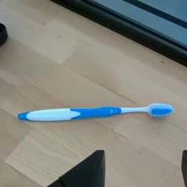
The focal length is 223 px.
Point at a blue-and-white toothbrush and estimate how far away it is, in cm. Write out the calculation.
Pixel: (93, 113)
Edges: (17, 116), (172, 109)
Apparent span = √((172 - 17)² + (116 - 109)²) = 155 px
Actual span ≈ 18.1 cm
Depth = focal length · actual span / apparent span = 223 · 18.1 / 155 = 26.0 cm
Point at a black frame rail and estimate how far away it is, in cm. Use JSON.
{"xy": [180, 51], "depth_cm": 31.6}
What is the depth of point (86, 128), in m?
0.261
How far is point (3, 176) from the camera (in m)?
0.225
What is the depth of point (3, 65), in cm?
28.8
